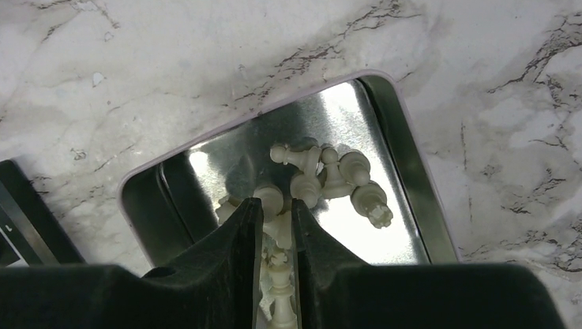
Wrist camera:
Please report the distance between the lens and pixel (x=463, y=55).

17.0 centimeters

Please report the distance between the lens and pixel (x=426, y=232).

18.6 centimeters

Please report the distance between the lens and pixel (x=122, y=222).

18.4 centimeters

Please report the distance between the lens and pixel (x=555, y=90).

17.5 centimeters

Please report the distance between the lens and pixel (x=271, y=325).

18.2 centimeters

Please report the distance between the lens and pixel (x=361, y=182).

16.8 centimeters

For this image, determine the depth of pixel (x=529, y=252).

19.4 centimeters

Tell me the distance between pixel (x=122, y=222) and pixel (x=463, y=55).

19.7 centimeters

